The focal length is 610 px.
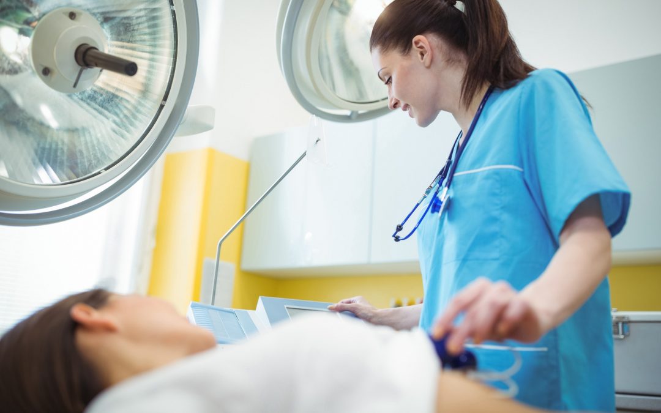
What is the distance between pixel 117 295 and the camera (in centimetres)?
80

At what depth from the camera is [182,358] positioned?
0.73 metres

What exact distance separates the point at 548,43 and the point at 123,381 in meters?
2.85

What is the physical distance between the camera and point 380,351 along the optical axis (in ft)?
1.92

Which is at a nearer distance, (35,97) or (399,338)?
(399,338)

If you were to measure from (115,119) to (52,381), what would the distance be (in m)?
0.48

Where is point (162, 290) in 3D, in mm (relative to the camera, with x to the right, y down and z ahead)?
(-939, 469, 3406)

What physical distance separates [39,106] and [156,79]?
19 cm

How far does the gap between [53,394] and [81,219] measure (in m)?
2.73

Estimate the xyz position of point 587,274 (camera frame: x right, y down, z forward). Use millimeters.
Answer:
(320, 84, 757)

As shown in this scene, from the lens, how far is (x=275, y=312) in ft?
4.48

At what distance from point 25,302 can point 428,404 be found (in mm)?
2814

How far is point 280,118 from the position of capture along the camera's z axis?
12.9ft

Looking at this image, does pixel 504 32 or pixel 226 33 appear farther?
pixel 226 33

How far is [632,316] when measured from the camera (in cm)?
206

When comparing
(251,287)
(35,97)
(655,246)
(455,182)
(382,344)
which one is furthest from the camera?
(251,287)

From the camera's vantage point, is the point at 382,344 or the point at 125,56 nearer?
the point at 382,344

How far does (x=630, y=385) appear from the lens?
2023 mm

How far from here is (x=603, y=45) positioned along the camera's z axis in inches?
112

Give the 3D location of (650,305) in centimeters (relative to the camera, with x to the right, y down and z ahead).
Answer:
(134, 41, 255)

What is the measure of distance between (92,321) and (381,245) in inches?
91.8

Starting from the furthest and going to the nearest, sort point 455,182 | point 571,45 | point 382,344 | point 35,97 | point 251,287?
point 251,287
point 571,45
point 455,182
point 35,97
point 382,344

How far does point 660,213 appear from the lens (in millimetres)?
2219
